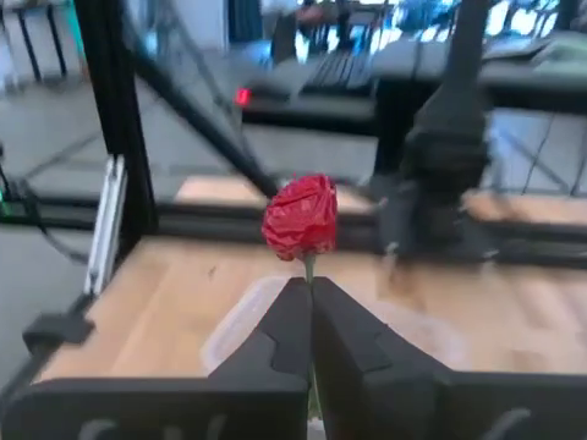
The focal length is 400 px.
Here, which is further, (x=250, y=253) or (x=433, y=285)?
(x=250, y=253)

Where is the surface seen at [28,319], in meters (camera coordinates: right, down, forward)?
(-0.291, 0.110, 0.417)

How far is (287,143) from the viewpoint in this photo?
9.117 ft

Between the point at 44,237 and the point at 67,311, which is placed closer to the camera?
the point at 67,311

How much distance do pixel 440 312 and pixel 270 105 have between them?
1.969 feet

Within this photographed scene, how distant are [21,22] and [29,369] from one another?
477.3 cm

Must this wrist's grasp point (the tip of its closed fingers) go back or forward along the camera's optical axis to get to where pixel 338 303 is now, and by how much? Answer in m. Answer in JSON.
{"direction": "back", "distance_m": 0.022}

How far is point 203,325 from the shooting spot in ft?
1.226

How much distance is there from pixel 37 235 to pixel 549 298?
64.1 cm

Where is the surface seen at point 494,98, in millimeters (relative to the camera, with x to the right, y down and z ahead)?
(357, -217, 721)

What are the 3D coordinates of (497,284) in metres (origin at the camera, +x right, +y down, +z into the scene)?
(0.221, 0.070, 0.440)

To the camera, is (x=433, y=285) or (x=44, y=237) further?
(x=44, y=237)

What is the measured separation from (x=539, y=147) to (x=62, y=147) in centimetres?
345.9

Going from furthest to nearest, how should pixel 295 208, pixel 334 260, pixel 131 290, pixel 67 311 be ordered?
pixel 334 260
pixel 131 290
pixel 67 311
pixel 295 208

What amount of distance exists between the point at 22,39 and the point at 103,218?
4.699m

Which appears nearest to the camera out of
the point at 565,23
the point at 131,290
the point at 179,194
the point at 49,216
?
the point at 131,290

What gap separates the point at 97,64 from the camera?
1.281 ft

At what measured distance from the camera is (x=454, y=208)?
456 mm

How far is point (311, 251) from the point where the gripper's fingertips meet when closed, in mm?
11

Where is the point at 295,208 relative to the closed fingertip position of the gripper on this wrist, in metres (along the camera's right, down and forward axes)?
(-0.004, -0.022, 0.001)

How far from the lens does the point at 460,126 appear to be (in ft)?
1.340

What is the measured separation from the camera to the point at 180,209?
0.528 metres

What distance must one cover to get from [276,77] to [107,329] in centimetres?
75.1

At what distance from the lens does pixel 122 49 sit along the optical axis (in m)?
0.385

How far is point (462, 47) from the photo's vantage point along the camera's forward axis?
41.7cm

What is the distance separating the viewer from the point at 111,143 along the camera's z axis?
1.431 feet

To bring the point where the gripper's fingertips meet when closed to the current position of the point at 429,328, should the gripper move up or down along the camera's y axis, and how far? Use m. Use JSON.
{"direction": "down", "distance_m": 0.083}
